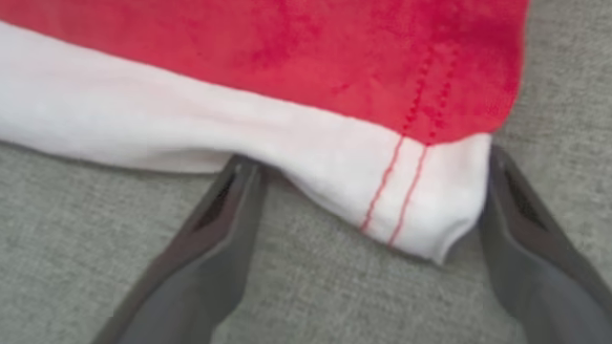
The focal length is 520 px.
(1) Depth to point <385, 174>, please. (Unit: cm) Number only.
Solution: 9.2
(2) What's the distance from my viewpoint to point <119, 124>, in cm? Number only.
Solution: 11.4
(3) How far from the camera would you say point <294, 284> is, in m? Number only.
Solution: 0.098
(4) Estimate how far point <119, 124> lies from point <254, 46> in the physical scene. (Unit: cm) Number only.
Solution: 3.4
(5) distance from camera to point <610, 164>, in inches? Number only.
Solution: 3.5
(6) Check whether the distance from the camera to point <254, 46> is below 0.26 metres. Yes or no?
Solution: yes
